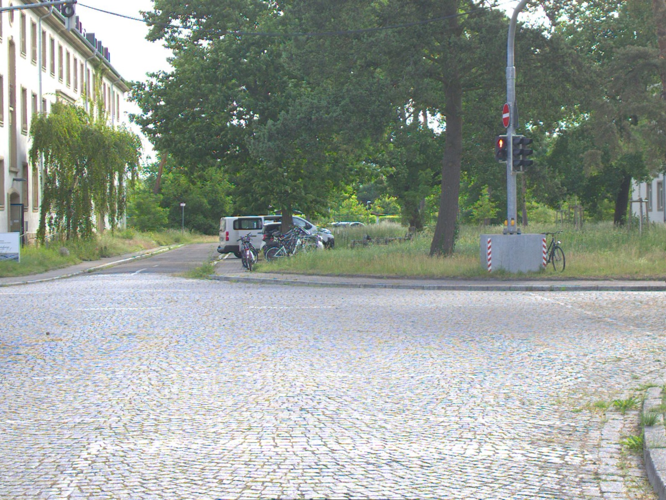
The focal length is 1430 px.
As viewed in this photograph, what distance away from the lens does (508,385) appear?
13.3 meters

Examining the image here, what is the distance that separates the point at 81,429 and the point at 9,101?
49920 mm

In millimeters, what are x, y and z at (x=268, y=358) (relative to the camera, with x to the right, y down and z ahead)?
(-694, 1157, 15400)

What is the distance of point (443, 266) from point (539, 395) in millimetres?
24330

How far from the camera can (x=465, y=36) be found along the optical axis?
4096 centimetres

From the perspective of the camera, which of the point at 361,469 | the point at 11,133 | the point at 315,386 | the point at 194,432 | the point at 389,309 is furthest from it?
the point at 11,133

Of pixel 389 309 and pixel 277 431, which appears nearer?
pixel 277 431

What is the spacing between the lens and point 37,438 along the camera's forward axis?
32.9 ft

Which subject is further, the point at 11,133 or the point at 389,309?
the point at 11,133

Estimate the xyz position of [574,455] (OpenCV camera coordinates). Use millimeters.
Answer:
(1626, 1373, 9627)

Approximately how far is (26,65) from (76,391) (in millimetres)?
52231

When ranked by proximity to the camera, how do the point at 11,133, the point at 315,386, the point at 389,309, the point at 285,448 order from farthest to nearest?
1. the point at 11,133
2. the point at 389,309
3. the point at 315,386
4. the point at 285,448

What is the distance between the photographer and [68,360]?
1559 cm

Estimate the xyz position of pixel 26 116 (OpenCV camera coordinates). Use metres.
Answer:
(-13.53, -5.86, 62.90)

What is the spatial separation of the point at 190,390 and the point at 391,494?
4.89 m

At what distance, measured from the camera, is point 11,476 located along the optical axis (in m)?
8.53

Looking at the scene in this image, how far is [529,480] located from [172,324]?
12.8 metres

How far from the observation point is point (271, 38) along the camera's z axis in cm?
5159

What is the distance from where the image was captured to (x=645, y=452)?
9638 mm

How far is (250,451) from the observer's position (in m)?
9.39

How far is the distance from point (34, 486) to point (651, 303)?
1866cm

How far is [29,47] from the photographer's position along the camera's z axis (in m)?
63.5

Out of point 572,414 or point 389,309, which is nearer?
point 572,414
